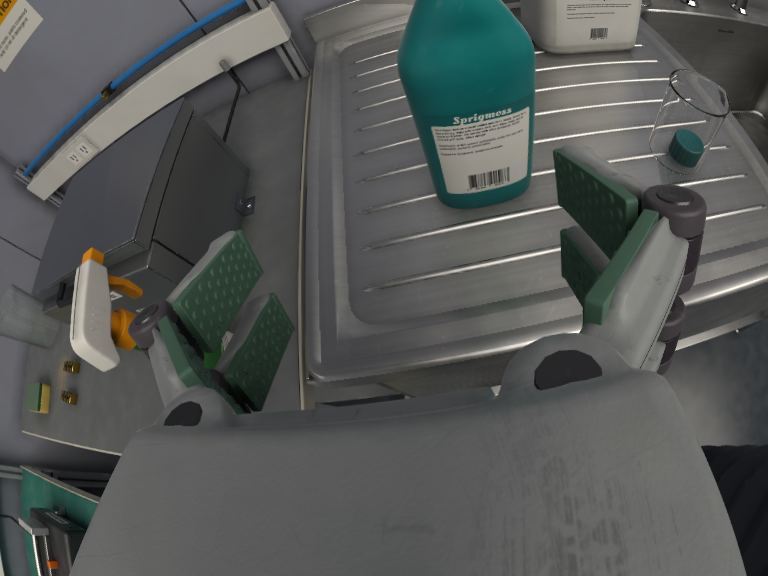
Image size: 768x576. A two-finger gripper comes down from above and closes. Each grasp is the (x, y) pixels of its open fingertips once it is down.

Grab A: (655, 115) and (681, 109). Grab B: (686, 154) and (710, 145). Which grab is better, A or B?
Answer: A

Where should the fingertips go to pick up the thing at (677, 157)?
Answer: [[647, 101], [719, 150]]

